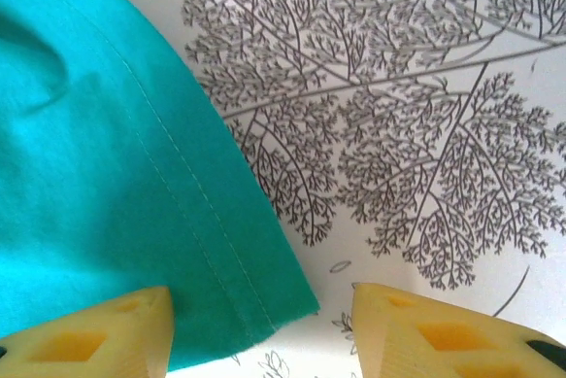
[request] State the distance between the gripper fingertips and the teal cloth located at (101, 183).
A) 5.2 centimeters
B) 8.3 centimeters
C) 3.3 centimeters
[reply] A
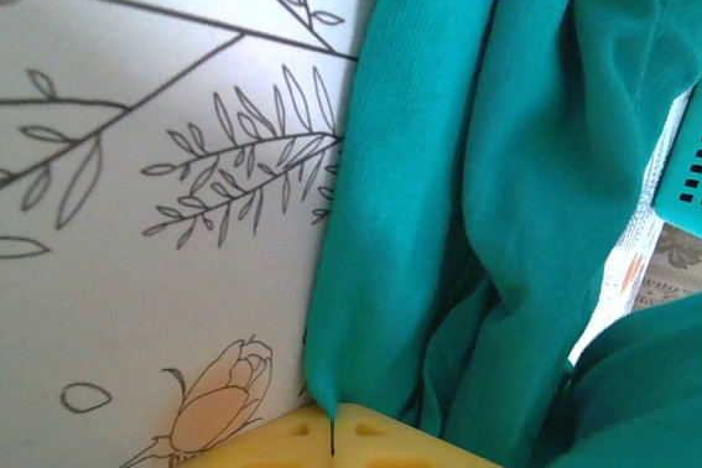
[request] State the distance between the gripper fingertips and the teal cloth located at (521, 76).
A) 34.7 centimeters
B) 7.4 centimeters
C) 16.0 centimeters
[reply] B
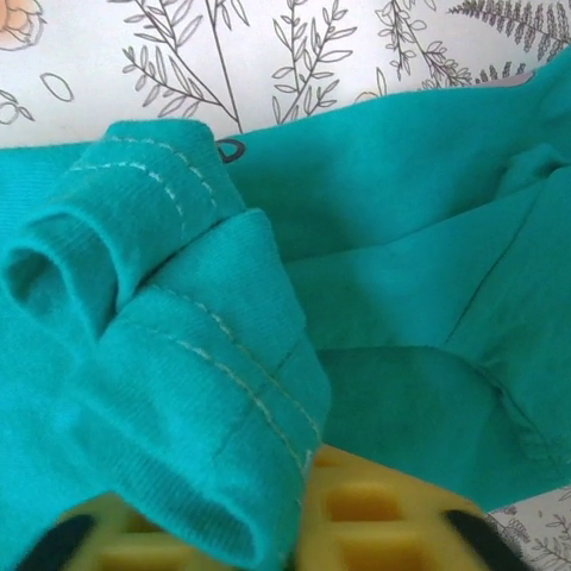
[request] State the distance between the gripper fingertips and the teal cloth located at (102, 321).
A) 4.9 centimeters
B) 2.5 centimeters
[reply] A
